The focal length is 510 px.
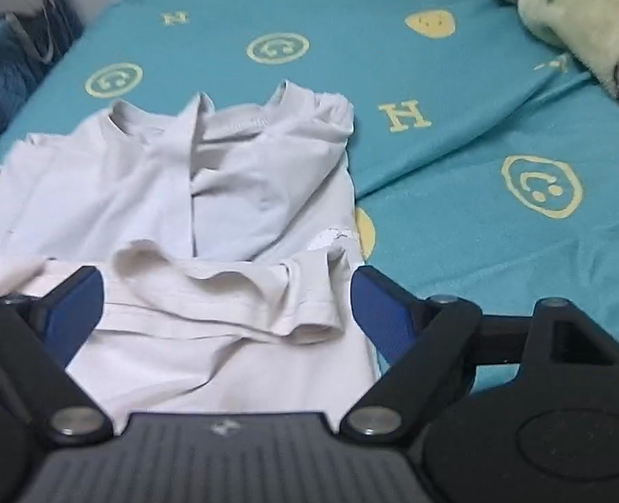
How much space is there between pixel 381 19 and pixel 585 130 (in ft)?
1.008

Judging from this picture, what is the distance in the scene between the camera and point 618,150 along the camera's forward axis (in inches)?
15.65

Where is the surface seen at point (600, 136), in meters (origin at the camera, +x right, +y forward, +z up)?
(0.280, 0.416, 0.092)

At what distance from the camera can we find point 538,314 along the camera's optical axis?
90 millimetres

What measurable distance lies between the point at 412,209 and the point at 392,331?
26.1 cm

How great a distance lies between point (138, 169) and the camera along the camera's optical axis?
0.344 metres

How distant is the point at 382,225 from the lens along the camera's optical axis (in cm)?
35.2

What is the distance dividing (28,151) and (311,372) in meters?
0.319

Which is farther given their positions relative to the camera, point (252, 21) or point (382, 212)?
point (252, 21)

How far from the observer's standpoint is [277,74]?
0.515 m

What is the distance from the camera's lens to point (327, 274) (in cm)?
26.6

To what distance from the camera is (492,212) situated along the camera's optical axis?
368 mm

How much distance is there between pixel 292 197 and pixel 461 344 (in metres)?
0.263

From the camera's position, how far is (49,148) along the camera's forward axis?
40.0 centimetres

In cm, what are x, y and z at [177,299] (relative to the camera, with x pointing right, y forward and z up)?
(-7.1, 27.1, -2.7)

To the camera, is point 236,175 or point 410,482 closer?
point 410,482

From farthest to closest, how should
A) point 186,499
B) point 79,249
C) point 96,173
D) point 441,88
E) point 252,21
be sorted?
point 252,21 → point 441,88 → point 96,173 → point 79,249 → point 186,499
